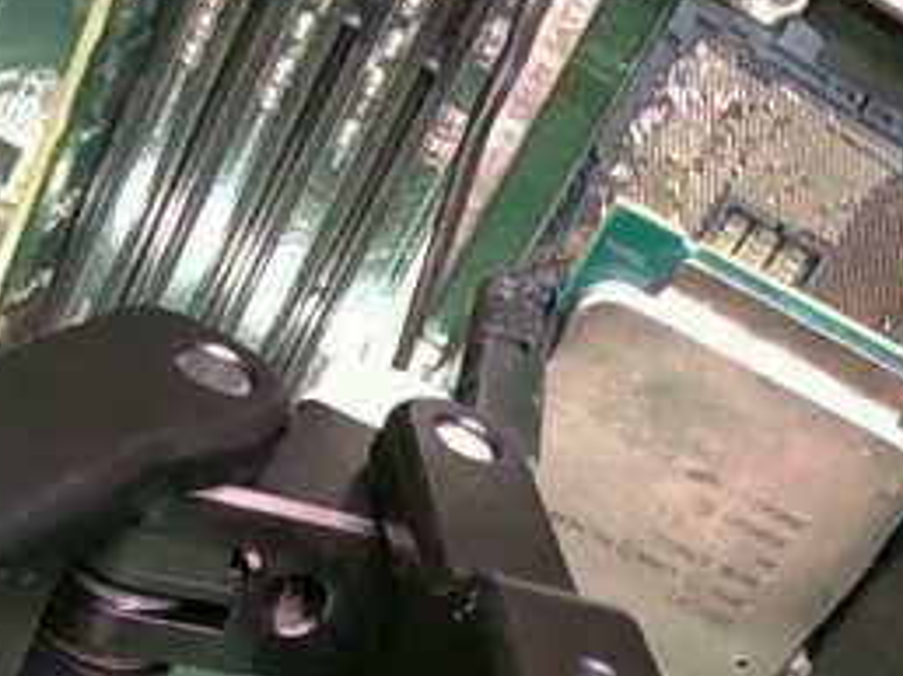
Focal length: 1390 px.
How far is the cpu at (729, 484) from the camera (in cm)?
15.5
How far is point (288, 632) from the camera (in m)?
0.11
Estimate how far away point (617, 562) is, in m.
0.15
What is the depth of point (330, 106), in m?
0.17
